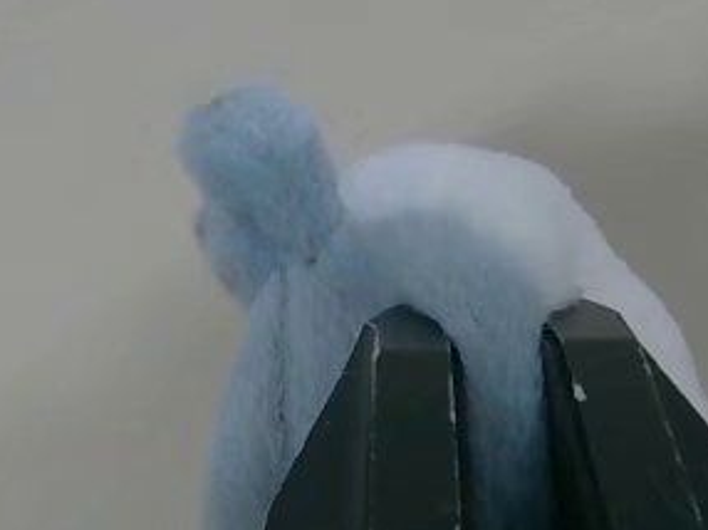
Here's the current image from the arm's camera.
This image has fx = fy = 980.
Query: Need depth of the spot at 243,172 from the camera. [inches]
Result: 3.8 in
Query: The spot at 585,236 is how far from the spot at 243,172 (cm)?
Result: 3.5 cm
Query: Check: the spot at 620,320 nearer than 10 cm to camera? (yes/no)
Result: yes
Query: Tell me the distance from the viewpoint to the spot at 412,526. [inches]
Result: 2.5 in
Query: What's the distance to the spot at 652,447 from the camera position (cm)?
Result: 7.0 cm
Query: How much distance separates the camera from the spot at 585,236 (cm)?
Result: 10.0 cm
